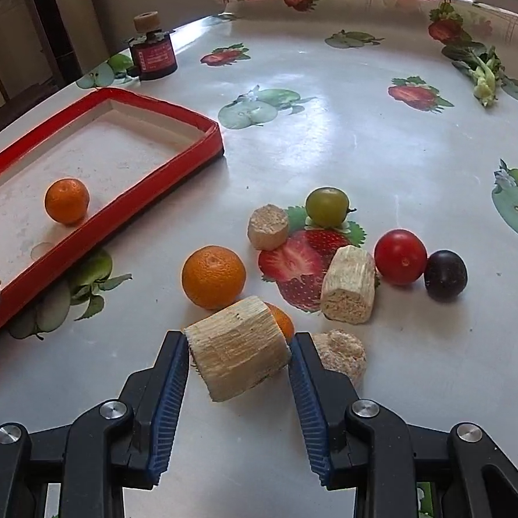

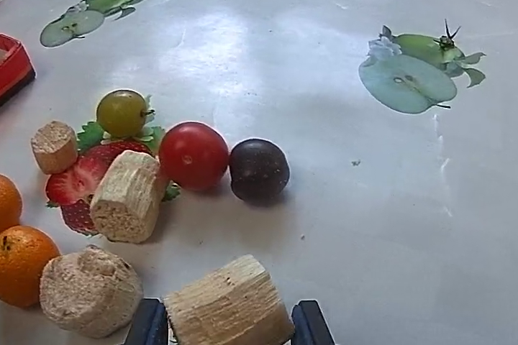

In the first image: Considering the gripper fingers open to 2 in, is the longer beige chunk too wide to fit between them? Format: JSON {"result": false}
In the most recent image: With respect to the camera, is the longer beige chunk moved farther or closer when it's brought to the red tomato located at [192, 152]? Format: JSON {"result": "farther"}
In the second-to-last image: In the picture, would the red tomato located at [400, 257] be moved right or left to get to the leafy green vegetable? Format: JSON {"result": "right"}
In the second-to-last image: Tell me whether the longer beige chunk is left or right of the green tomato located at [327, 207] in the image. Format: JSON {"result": "left"}
